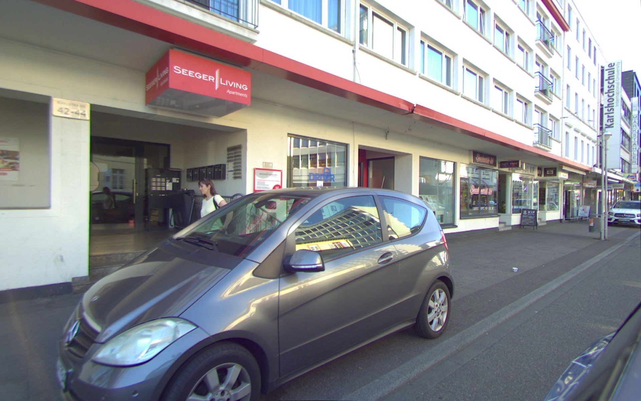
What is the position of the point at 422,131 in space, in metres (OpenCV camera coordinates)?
(3.25, -1.91, 10.12)

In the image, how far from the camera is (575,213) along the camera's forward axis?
26667mm

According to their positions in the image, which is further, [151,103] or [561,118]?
[561,118]

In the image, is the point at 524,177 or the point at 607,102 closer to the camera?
the point at 524,177

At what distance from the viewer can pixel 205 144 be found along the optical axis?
821 cm

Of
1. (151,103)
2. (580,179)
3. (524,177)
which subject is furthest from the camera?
(580,179)

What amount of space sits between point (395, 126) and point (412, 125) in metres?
0.45

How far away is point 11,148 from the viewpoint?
5.81m

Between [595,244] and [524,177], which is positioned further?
[524,177]

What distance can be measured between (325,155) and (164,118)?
569cm

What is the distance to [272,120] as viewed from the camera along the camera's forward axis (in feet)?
23.1

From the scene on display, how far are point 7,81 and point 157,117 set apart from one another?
1951 millimetres

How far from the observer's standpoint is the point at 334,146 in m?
9.04

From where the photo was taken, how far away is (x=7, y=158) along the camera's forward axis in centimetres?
577

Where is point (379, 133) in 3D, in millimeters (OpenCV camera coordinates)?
(1809, -1720, 9445)

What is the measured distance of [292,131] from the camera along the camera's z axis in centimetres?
736

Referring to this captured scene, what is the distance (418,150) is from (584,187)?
80.5 feet

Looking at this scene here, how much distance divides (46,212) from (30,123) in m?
2.48

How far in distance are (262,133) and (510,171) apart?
576 inches

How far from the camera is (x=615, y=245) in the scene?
36.4 feet

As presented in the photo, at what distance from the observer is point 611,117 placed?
31672 mm

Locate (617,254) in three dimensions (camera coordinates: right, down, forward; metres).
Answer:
(8.61, 1.59, 9.48)

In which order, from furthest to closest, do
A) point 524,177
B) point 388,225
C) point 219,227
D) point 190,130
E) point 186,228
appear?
point 524,177 → point 190,130 → point 388,225 → point 186,228 → point 219,227
